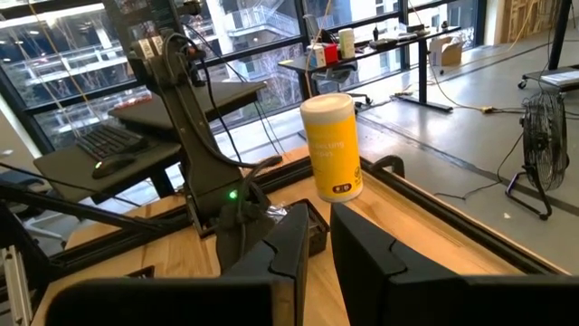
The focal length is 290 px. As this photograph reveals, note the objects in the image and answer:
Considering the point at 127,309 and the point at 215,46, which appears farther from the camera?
the point at 215,46

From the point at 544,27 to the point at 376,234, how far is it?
623.6cm

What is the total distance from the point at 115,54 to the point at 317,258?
11.547 ft

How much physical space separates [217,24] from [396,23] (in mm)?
2342

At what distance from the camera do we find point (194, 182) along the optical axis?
33.7 cm

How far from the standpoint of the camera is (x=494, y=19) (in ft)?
14.33

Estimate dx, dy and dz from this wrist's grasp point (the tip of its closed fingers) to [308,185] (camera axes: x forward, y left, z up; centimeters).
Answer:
(61.7, -2.0, -3.6)

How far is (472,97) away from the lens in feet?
10.21

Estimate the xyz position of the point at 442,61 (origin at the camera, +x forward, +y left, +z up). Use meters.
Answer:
(4.102, -2.073, 1.435)

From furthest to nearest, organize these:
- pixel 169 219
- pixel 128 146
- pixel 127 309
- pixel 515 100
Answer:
1. pixel 515 100
2. pixel 128 146
3. pixel 169 219
4. pixel 127 309

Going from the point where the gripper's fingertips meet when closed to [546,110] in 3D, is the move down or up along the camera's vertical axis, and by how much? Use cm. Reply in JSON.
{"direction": "up", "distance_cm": 31.0}

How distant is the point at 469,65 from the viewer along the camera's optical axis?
4106 millimetres

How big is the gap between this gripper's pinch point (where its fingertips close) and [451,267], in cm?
42.7

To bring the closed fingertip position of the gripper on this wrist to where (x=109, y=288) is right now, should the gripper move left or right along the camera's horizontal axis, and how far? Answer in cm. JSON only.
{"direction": "left", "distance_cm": 3.2}

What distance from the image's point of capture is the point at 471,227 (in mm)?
484

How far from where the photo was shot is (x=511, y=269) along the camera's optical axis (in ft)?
1.37

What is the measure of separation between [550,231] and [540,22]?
14.826ft

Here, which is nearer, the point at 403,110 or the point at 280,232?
the point at 280,232

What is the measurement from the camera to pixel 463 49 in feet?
15.57

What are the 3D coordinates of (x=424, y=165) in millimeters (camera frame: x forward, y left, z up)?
(2224, -982, -16)

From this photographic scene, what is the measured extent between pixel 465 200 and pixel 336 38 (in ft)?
5.56

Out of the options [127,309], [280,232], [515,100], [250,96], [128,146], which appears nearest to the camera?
[127,309]

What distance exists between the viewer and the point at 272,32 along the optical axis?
3.58 meters

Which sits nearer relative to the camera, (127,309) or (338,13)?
(127,309)

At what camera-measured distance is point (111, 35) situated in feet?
10.00

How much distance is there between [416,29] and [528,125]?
1.51m

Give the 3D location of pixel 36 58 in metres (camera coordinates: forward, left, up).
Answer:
(2.910, 2.599, 1.049)
